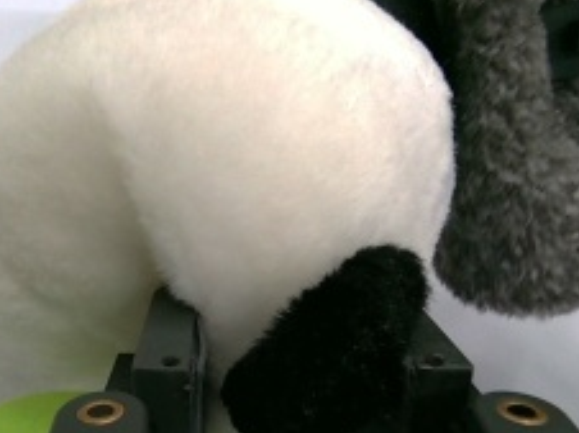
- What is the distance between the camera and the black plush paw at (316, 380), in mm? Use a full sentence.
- Seen from the camera, the black plush paw at (316, 380) lies at a depth of 82 mm.
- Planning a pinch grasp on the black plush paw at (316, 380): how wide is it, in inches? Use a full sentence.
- The black plush paw at (316, 380) is approximately 0.8 in in width.
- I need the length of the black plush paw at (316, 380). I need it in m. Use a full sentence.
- Lengthwise, the black plush paw at (316, 380) comes in at around 0.036 m.
